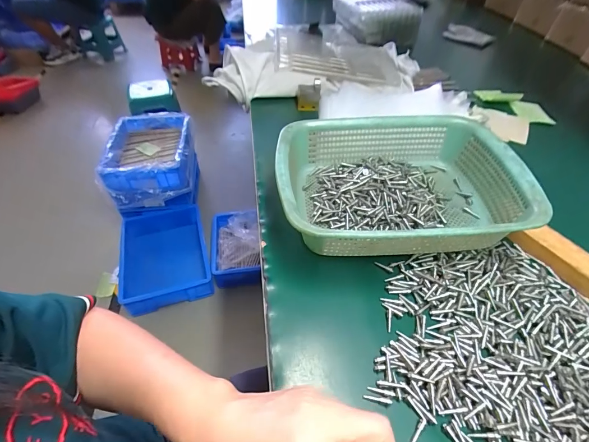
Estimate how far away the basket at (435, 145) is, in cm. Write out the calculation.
Edge pixels: (278, 195), (538, 181)
Actual span ~ 34.7 cm
Span in pixels = sqrt((538 - 278)**2 + (195 - 181)**2) = 260 px
Focal length ~ 310 px
Depth = focal length * actual span / span in pixels = 310 * 34.7 / 260 = 41.4 cm
